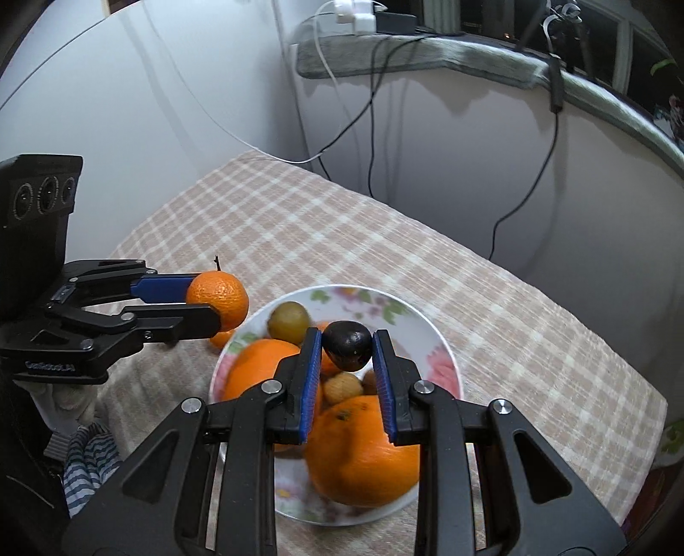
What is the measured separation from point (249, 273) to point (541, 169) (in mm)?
381

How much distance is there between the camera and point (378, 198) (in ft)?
1.748

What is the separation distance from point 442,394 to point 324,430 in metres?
0.081

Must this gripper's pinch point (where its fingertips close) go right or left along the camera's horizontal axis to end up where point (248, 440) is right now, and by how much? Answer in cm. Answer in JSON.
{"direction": "left", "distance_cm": 2.6}

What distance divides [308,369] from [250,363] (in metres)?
0.074

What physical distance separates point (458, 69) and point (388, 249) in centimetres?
24.4

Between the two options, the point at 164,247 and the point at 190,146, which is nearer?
the point at 164,247

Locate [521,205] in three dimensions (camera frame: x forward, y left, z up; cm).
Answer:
(30.9, -25.7, 9.3)

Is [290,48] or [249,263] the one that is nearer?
[249,263]

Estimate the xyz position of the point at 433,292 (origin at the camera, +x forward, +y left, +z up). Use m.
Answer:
(0.234, -0.083, -0.020)

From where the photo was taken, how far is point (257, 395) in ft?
0.240

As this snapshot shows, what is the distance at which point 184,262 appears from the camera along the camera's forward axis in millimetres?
296

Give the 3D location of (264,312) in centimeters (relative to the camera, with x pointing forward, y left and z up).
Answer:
(20.5, 6.4, -3.4)

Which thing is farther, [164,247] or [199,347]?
[164,247]

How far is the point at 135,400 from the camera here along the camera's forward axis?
18.5 centimetres

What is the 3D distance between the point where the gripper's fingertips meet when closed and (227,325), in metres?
0.064

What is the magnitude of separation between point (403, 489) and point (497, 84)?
15.33 inches

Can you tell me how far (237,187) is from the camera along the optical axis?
38.5cm

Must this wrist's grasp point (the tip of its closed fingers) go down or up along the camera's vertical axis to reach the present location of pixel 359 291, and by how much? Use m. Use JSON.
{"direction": "up", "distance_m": 0.020}

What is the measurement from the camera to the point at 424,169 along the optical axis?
0.404m

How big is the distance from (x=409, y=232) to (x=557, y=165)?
22.1 cm

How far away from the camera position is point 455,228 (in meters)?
0.435

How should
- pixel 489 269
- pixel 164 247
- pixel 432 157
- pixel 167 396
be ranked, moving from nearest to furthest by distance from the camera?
pixel 167 396 < pixel 489 269 < pixel 164 247 < pixel 432 157

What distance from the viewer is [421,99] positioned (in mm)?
312

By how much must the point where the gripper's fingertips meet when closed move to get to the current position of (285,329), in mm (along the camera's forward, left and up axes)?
(48, 41, -4)

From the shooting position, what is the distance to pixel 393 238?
11.01 inches

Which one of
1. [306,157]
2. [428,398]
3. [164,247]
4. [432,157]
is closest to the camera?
[428,398]
